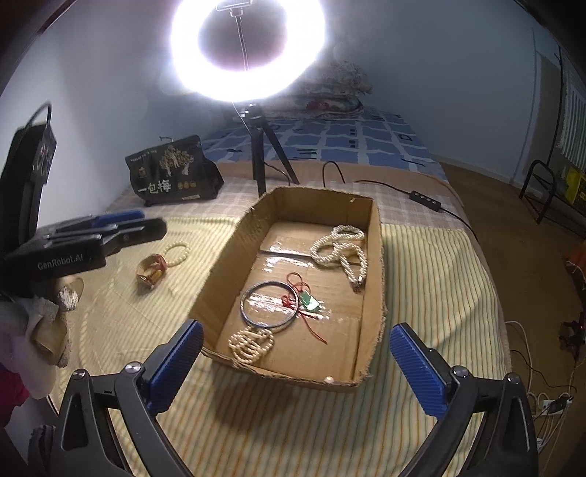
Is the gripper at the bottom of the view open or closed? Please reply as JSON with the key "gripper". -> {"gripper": "open"}
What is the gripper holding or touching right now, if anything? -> Nothing that can be seen.
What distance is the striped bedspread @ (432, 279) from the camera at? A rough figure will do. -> around 267 millimeters
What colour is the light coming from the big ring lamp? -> The ring lamp's light is white.
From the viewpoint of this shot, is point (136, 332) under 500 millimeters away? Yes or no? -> yes
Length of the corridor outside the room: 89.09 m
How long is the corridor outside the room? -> The corridor outside the room is 89.09 m long.
